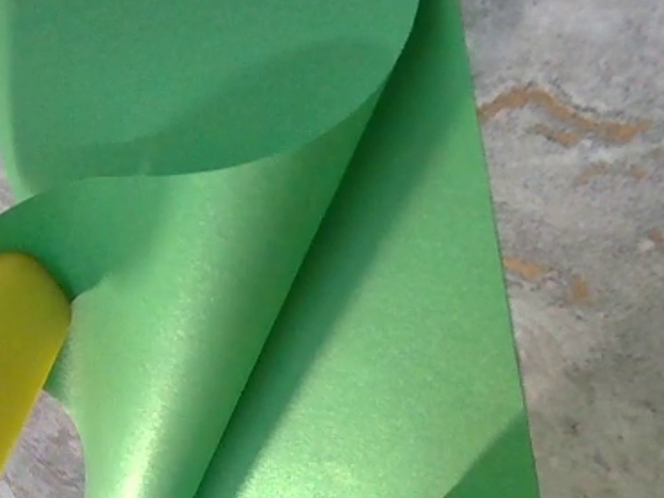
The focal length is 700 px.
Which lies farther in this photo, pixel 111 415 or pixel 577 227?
pixel 111 415

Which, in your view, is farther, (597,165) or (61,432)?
(61,432)

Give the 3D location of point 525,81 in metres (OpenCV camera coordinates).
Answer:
(0.018, -0.015, 0.064)

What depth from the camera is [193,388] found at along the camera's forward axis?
0.102 meters

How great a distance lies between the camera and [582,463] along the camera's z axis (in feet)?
0.233

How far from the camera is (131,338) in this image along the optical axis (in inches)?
4.16

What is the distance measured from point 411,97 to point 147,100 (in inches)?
1.74

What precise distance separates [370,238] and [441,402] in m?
0.021

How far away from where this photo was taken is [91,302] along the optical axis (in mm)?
112

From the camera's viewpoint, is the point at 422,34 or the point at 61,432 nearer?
the point at 422,34

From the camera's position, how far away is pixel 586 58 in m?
0.059

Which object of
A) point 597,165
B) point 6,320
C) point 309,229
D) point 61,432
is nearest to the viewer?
point 597,165

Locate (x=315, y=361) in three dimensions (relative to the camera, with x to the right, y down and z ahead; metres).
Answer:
(-0.002, 0.015, 0.092)

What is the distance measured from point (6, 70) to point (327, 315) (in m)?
0.076

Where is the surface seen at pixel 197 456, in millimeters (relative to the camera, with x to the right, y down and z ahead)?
(-21, 33, 112)

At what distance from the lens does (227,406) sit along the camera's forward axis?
0.105 metres

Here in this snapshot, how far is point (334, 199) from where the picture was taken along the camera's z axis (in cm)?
8.2

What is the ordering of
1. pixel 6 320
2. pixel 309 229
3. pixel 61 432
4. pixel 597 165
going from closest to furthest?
pixel 597 165 < pixel 309 229 < pixel 6 320 < pixel 61 432

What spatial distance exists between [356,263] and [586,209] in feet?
0.095

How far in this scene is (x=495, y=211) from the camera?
0.229 ft

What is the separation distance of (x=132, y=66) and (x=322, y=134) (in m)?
0.038

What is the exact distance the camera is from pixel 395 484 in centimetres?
9.0

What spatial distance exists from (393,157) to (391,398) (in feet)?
0.099
